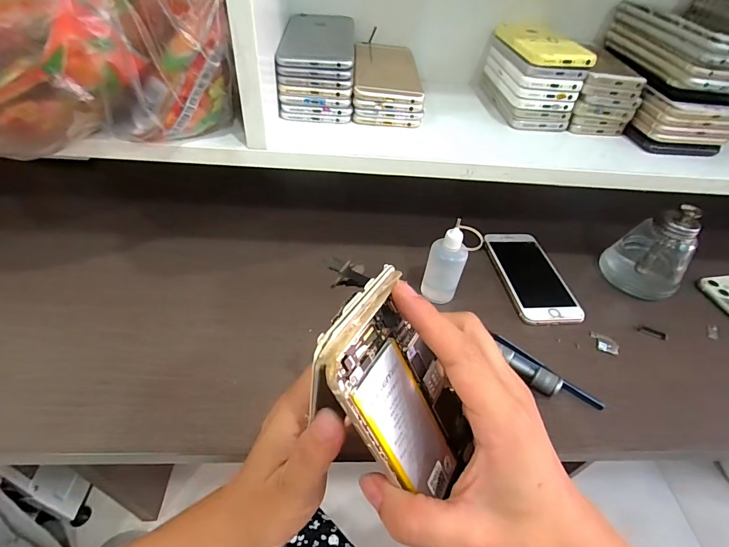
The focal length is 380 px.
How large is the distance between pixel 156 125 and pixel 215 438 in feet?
0.781

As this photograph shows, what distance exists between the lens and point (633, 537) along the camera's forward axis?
115.4 cm

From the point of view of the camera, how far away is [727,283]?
423mm

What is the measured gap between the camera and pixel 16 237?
437mm

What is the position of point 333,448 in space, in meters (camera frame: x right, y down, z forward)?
(-0.014, 0.079, 0.170)

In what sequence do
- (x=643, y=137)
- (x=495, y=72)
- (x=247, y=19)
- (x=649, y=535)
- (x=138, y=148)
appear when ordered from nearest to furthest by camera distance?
(x=247, y=19) < (x=138, y=148) < (x=643, y=137) < (x=495, y=72) < (x=649, y=535)

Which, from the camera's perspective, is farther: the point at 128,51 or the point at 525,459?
the point at 128,51

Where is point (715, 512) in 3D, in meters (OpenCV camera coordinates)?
(1.007, 0.684, 1.081)

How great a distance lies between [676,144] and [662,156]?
0.048ft

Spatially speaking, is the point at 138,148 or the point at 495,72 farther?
the point at 495,72

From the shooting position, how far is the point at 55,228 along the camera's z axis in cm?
46.6

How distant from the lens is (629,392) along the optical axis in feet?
1.074

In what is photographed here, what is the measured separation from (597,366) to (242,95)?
38.0cm

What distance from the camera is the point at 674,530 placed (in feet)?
3.446

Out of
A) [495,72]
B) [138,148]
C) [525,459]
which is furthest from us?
[495,72]

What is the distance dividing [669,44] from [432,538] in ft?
1.423

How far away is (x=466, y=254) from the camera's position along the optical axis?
1.169 ft

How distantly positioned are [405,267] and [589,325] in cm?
19.3

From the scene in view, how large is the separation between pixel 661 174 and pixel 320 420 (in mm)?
359

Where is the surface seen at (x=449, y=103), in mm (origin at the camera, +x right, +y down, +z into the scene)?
(92, -183, 408)

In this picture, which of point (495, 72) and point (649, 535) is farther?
point (649, 535)

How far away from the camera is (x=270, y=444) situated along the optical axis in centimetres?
19.6

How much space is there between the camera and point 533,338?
363 millimetres
